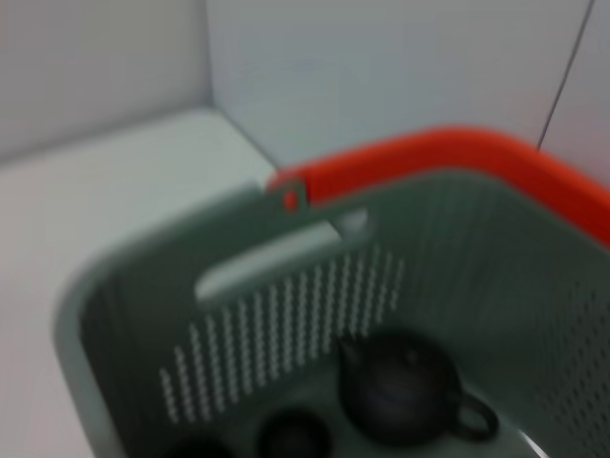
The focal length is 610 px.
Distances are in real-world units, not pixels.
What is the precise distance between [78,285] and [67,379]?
4.2 centimetres

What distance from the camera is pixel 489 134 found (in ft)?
1.113

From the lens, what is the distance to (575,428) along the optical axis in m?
0.370

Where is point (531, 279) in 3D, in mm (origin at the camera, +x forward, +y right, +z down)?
(352, 129, 29)

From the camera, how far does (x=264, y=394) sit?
39.5cm

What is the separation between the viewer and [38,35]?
0.542 m

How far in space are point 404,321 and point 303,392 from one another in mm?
86

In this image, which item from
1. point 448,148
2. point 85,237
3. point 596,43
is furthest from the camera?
point 85,237

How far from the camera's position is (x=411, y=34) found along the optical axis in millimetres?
392

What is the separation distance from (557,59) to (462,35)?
6.4cm

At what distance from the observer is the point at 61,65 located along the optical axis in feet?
1.873

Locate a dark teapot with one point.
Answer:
(398, 392)

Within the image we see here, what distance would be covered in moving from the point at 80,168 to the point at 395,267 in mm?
342

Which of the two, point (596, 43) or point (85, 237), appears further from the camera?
point (85, 237)

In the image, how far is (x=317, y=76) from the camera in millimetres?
502

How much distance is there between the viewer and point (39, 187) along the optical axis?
0.564 m

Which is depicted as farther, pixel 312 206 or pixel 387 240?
pixel 387 240

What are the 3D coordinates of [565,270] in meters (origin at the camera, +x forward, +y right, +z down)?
(0.329, 0.139, 0.022)

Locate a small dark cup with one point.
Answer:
(294, 442)
